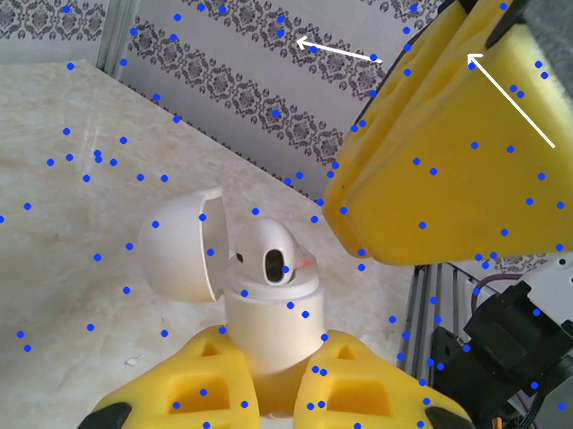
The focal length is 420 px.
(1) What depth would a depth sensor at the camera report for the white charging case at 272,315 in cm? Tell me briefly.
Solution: Roughly 7.6 centimeters from the viewpoint.
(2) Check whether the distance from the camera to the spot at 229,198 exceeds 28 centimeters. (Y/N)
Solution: Y.
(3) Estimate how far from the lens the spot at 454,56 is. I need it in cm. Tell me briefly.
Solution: I'd estimate 7.2 centimeters.
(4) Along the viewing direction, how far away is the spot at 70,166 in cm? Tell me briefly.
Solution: Around 49.9 centimeters.
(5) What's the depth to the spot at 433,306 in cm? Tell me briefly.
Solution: Its depth is about 60.5 centimeters.
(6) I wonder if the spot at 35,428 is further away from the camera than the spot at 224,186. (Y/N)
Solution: N.
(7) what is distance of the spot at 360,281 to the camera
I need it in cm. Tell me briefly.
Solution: 57.4 centimeters from the camera.
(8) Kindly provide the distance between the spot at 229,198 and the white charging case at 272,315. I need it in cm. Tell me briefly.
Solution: I get 53.2 centimeters.
